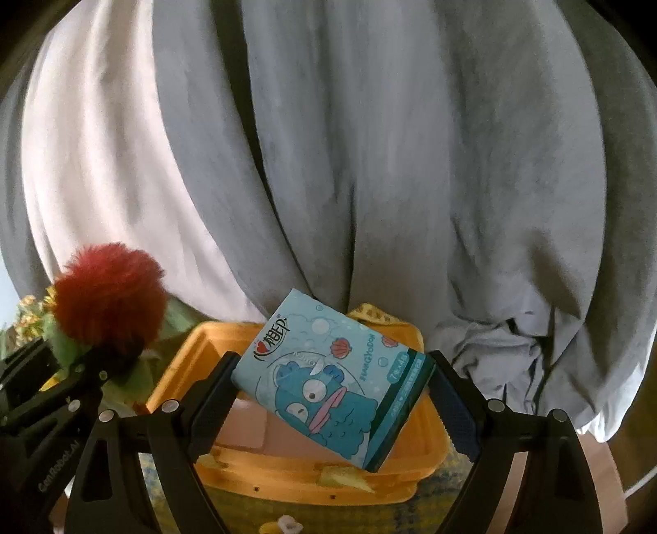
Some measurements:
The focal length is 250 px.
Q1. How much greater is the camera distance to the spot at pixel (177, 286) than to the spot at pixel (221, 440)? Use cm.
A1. 6.1 cm

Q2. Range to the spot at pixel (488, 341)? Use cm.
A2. 34.0 cm

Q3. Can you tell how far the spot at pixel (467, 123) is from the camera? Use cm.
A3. 21.6 cm

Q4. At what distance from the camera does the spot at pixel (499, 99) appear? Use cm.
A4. 16.0 cm

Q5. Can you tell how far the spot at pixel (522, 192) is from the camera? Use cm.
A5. 18.9 cm

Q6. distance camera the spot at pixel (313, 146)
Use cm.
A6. 22.1 cm

